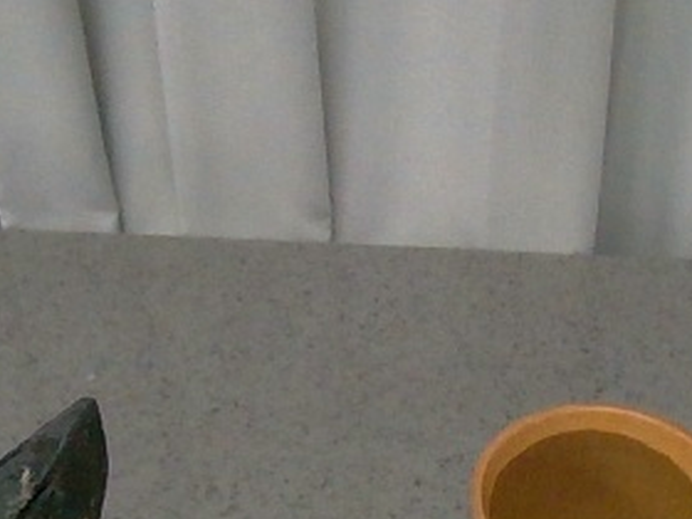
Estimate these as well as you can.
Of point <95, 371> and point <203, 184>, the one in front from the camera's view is point <95, 371>.
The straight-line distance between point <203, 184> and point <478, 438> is 24.8 cm.
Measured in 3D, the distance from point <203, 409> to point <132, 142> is 20.3 cm.
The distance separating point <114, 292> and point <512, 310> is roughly 23.7 cm.
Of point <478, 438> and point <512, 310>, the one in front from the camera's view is point <478, 438>.
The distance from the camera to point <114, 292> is 60.1 cm.
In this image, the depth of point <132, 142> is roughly 63.5 cm.
